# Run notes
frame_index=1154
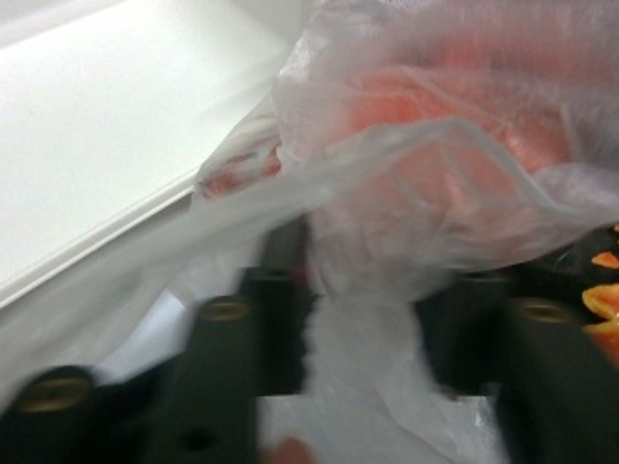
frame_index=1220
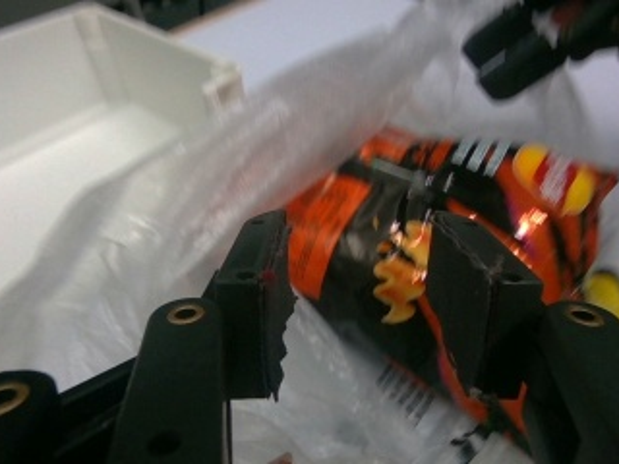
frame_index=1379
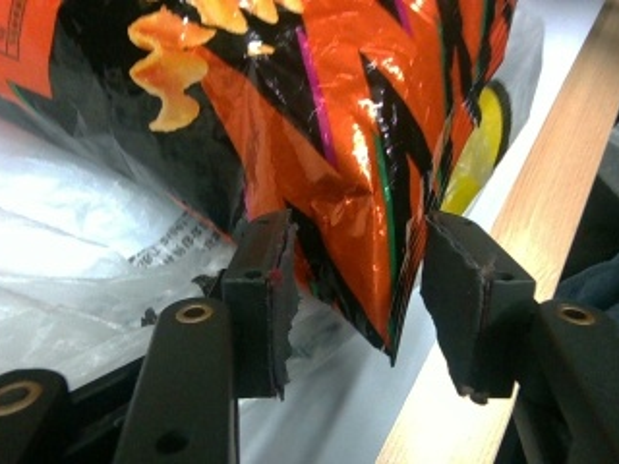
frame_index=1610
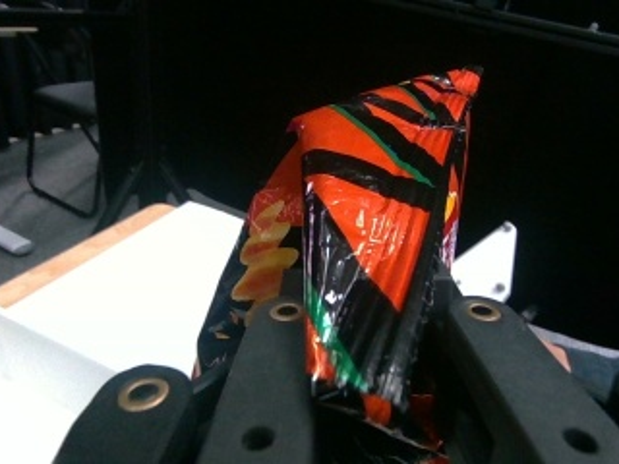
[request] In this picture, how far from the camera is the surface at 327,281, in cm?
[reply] Approx. 7.2 centimeters
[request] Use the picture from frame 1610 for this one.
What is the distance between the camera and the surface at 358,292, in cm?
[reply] Approx. 7.1 centimeters
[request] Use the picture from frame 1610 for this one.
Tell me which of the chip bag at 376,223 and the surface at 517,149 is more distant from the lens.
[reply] The surface at 517,149
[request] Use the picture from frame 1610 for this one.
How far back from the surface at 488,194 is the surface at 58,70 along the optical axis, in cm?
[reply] Approx. 113.1 centimeters
